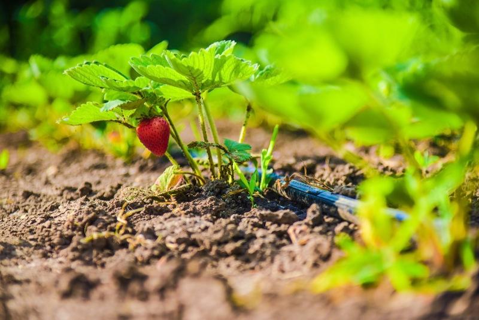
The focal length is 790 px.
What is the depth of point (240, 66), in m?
0.589
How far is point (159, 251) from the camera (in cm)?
54.6
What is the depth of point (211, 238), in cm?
55.0
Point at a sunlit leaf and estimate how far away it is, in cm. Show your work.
Location: (94, 74)
Edge pixels: (64, 72), (126, 77)
Size in the image = sqrt((126 - 64)**2 + (77 - 72)**2) = 62 px
Actual size ~ 4.7 cm
Distance = focal length * actual size / size in the image = 790 * 4.7 / 62 = 59.9 cm
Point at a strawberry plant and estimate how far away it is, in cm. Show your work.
Location: (165, 89)
Edge pixels: (64, 71), (276, 132)
Size in the image = sqrt((276 - 64)**2 + (132 - 71)**2) = 221 px
Actual size ~ 17.3 cm
Distance = focal length * actual size / size in the image = 790 * 17.3 / 221 = 61.8 cm
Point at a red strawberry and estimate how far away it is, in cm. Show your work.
Location: (154, 135)
Edge pixels: (148, 118), (161, 155)
Size in the image = sqrt((161 - 148)**2 + (155 - 118)**2) = 39 px
Actual size ~ 3.2 cm
Distance = focal length * actual size / size in the image = 790 * 3.2 / 39 = 64.8 cm
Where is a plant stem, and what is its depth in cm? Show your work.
Location: (204, 130)
Edge pixels: (196, 85), (214, 177)
Size in the image = sqrt((214 - 196)**2 + (177 - 85)**2) = 94 px
Actual size ~ 7.4 cm
Distance = focal length * actual size / size in the image = 790 * 7.4 / 94 = 62.2 cm
